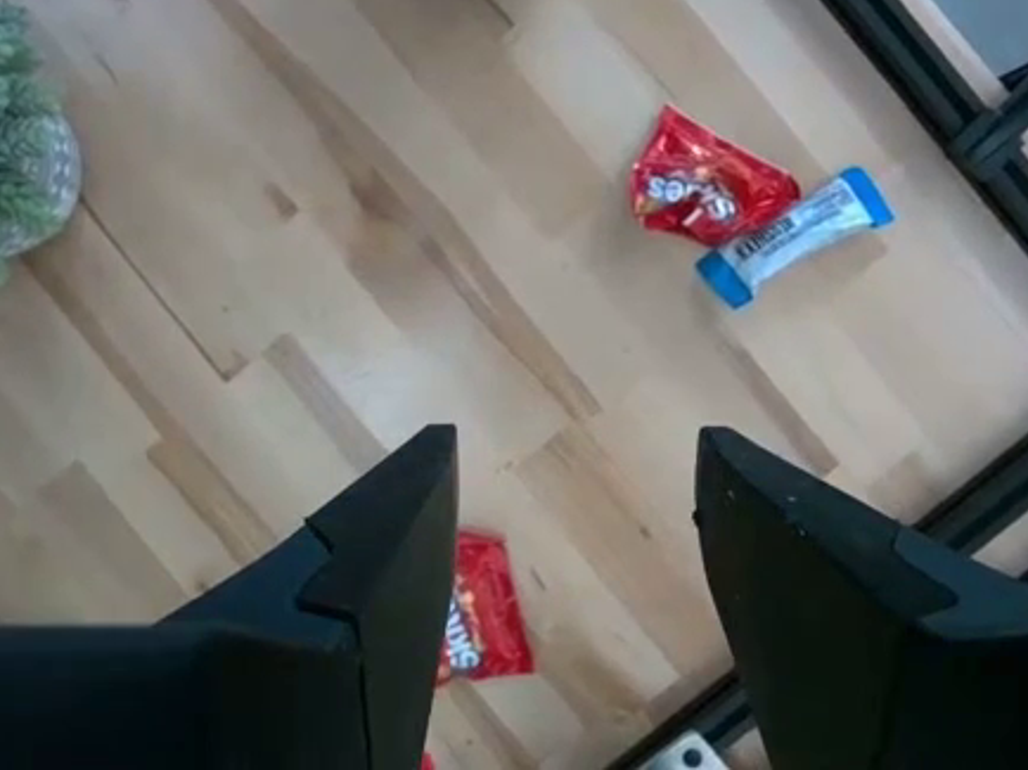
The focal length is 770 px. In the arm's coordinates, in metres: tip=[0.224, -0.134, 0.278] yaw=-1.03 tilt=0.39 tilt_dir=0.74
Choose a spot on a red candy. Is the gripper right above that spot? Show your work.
Red candy: at (711, 193)
Spot straight below the gripper: (588, 389)
Error right in the picture ~ 0.060 m
Error up in the picture ~ 0.097 m
Picture right, in the arm's axes = (cos(yaw), sin(yaw)) = (cos(-1.03), sin(-1.03)) = (0.515, -0.857)
Picture up, in the arm's axes = (-sin(yaw), cos(yaw)) = (0.857, 0.515)
Move = error right * picture right + error up * picture up = 0.060 * (0.515, -0.857) + 0.097 * (0.857, 0.515) = (0.114, -0.001) m
Target = tip + move = (0.224, -0.134) + (0.114, -0.001) = (0.338, -0.135) m
Length of the move = sqrt(0.114**2 + (-0.001)**2) = 0.114 m
Lined up (within 0.02 m)? 0.114 >= 0.02, so no
